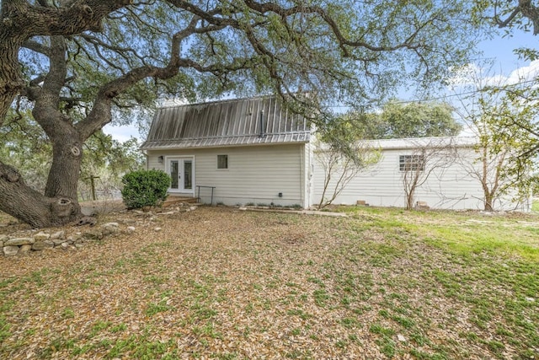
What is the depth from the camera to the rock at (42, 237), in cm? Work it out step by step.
Opposite edges: (33, 236), (49, 235)
Real size parallel to the image plane ≈ 29.9 cm
Apparent size = sqrt((49 - 33)^2 + (236 - 235)^2) = 16 px
Focal length ≈ 230 px
Depth = focal length * real size / apparent size = 230 * 29.9 / 16 = 429.8 cm
